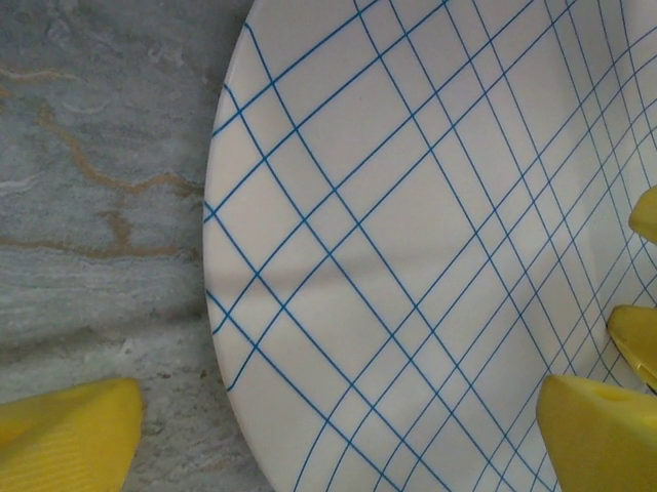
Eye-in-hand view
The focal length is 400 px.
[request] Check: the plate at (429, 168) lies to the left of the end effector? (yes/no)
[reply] No
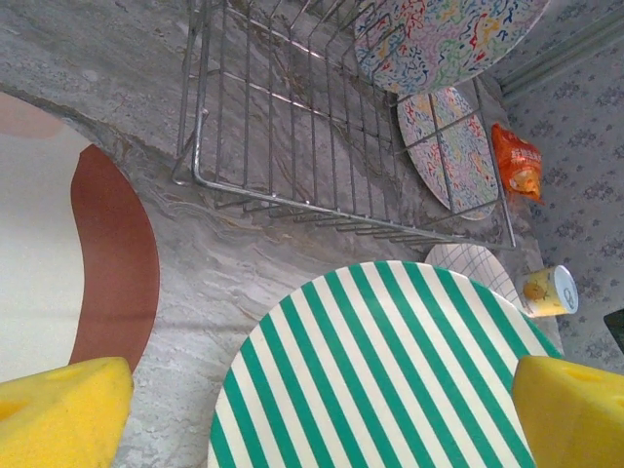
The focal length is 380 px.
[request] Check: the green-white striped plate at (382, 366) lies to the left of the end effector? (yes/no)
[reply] No
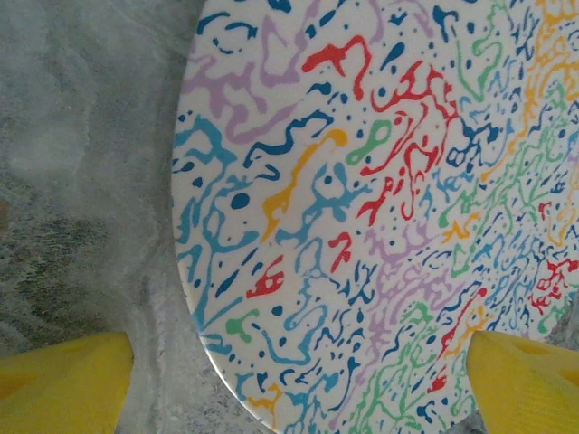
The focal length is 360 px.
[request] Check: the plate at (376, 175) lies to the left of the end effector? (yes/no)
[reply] No
